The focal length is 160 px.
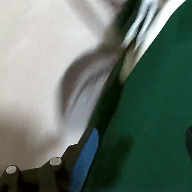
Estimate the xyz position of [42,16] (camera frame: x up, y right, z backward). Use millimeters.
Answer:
(112, -87, -213)

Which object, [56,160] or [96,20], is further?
[96,20]

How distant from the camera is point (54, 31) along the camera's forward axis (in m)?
0.219

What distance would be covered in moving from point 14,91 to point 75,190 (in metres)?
0.159

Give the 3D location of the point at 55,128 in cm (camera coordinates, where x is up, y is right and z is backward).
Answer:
(-4.2, -5.5, -20.8)

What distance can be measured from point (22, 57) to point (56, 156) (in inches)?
5.29

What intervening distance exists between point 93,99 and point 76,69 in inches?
1.90

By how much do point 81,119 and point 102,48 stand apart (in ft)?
0.369

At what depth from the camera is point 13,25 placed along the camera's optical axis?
196mm

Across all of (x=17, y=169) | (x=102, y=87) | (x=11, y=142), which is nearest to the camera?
(x=17, y=169)

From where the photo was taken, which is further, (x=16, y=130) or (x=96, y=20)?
(x=96, y=20)

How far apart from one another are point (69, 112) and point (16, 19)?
0.503 feet

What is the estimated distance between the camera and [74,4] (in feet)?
0.765

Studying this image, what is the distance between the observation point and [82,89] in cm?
22.9

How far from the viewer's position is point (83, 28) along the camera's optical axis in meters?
0.238

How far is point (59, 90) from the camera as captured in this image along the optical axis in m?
0.216

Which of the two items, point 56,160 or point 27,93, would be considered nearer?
point 56,160

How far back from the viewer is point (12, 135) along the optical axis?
18.5 cm

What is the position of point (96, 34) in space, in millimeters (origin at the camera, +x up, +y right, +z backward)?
(95, -4, -245)

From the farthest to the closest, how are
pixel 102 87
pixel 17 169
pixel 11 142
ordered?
pixel 102 87, pixel 11 142, pixel 17 169

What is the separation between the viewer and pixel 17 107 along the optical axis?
0.631ft

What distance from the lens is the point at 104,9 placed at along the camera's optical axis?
25.6 centimetres

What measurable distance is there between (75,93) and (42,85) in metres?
0.047
